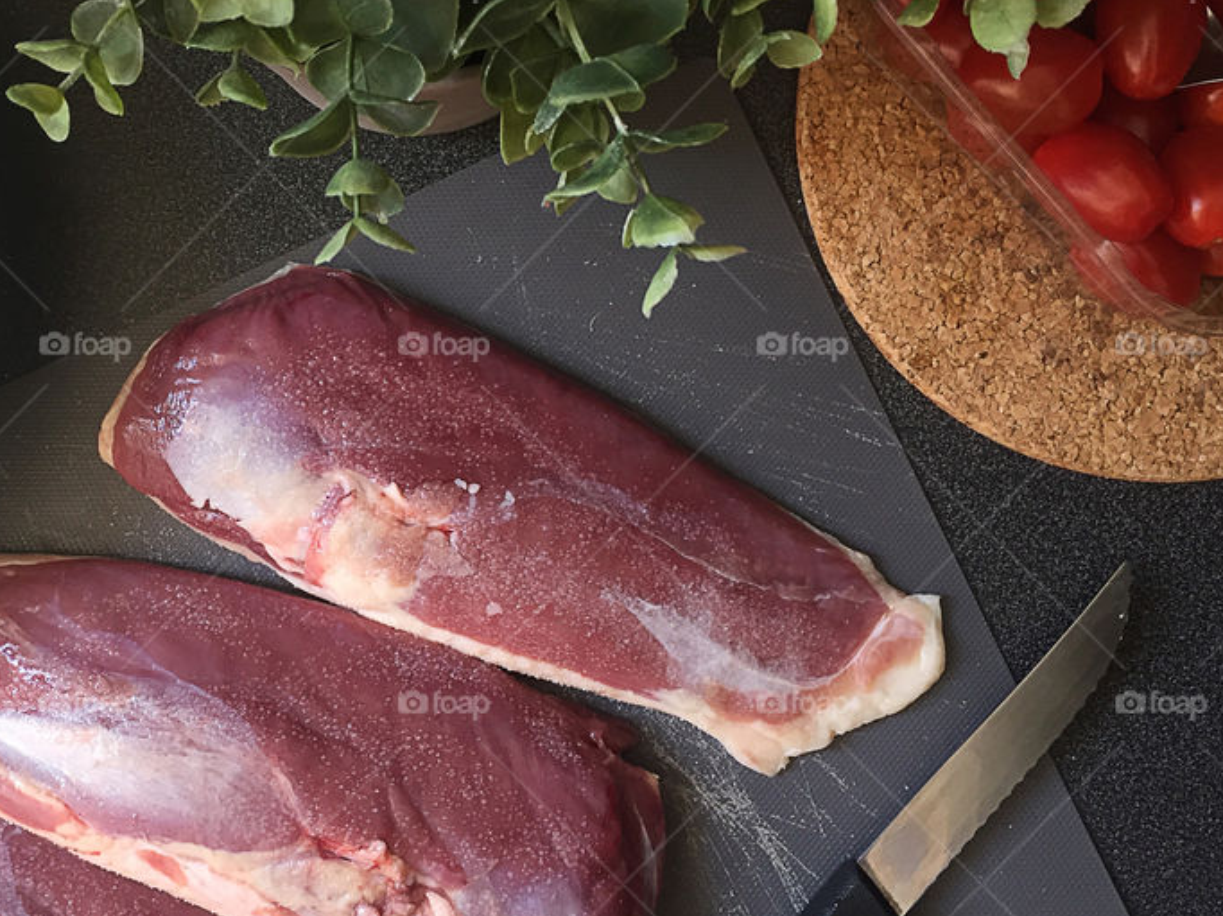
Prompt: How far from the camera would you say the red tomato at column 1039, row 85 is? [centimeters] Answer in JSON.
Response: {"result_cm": 42.6}

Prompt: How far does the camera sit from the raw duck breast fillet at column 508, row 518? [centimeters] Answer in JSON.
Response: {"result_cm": 47.4}

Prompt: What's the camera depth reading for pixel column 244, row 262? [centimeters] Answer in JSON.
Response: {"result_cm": 48.3}

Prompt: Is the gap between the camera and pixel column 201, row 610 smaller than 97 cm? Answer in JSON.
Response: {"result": true}

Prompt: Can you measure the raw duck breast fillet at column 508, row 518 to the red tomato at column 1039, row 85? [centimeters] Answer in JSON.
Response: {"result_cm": 15.1}

